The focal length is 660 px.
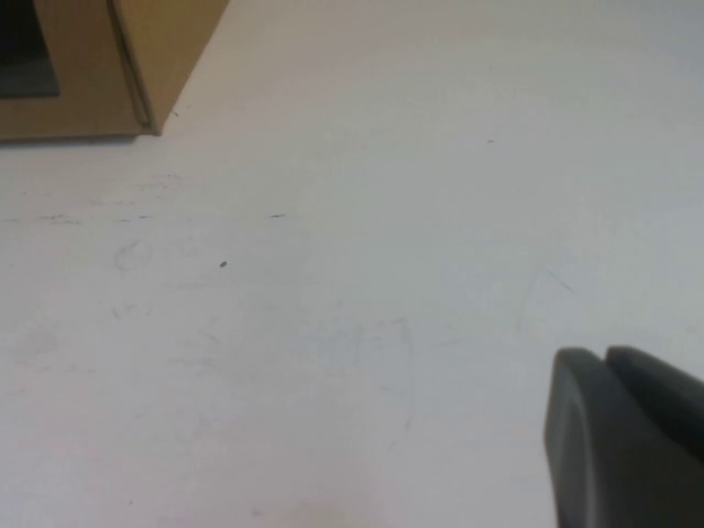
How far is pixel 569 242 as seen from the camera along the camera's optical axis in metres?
0.335

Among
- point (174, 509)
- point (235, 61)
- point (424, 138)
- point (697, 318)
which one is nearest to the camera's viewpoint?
point (174, 509)

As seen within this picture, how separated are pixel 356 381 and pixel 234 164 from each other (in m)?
0.190

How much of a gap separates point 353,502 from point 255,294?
4.75 inches

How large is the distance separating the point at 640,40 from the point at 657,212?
22.0cm

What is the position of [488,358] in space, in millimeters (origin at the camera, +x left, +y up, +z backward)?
(-62, -37, -283)

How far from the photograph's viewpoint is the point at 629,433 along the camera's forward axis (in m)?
0.071

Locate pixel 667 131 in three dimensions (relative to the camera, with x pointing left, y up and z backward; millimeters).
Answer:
(-197, 85, -407)

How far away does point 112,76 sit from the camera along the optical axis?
0.412 metres

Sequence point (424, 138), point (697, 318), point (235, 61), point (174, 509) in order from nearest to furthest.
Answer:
point (174, 509)
point (697, 318)
point (424, 138)
point (235, 61)

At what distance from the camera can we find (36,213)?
15.23 inches

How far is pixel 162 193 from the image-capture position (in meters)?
0.394

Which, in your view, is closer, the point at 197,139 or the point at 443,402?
the point at 443,402

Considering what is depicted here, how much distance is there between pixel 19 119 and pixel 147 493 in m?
0.301

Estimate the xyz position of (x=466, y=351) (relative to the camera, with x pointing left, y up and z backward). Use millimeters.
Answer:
(-53, -35, -287)

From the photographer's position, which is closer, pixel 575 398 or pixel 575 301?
pixel 575 398

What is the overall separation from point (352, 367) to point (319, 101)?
24.4 centimetres

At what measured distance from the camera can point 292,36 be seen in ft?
1.823

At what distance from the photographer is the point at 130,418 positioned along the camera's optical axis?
272mm

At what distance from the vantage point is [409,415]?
0.264 metres

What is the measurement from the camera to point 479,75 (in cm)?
48.0

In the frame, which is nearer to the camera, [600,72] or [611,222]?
[611,222]

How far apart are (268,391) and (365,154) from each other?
18.7 cm
